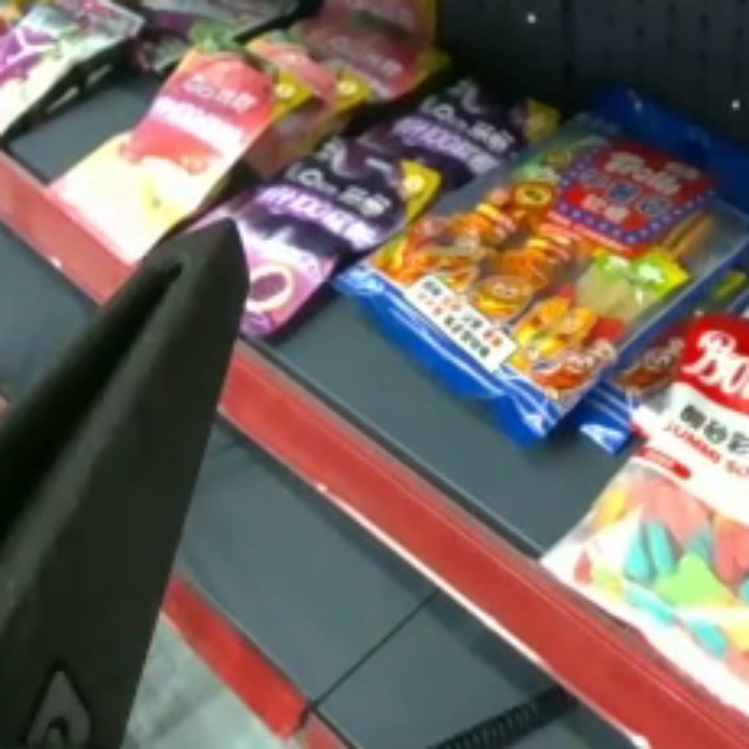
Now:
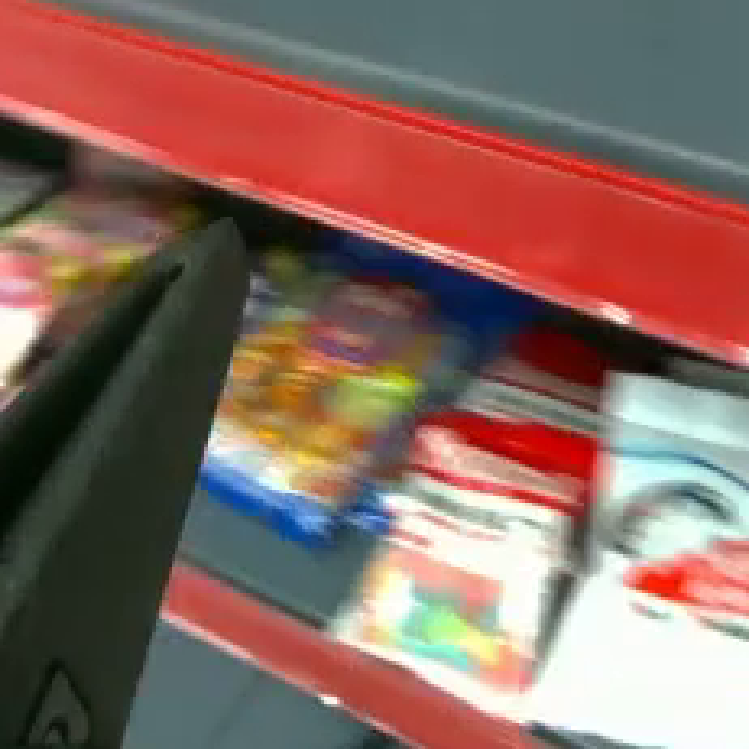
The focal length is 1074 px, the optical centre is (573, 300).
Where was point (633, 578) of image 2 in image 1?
out of view
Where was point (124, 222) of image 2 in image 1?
[361, 55]
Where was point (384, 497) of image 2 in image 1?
[629, 408]
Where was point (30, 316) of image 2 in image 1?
[241, 134]
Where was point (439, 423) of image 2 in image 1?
[713, 327]
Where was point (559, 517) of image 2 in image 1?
out of view
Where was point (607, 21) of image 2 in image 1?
out of view
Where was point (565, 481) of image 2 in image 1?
out of view
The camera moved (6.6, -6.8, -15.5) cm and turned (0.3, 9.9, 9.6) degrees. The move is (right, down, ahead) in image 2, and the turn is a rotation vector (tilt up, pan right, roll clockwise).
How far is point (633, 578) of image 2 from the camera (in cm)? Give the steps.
Match in image 1: out of view, so can't triangulate
Depth ≈ 62.4 cm
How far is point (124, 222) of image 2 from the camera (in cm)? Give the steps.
Match in image 1: (361, 55)
Lens distortion: small
Corrected for the turn = (361, 55) rotated by (-0.3, -9.9, -9.6) degrees = (120, 105)
Disparity in y = 105 - 222 = -117 px
Pixels from centre = 105 - 300 = -195 px
Depth = (focal length · move down - pixels from centre · move ahead) / disparity = (1074 · (-6.8) - (-195) · (-15.5)) / (-117) = (-7303.2 - 3022.5) / (-117) = -10325.7 / (-117) = 88.3 cm
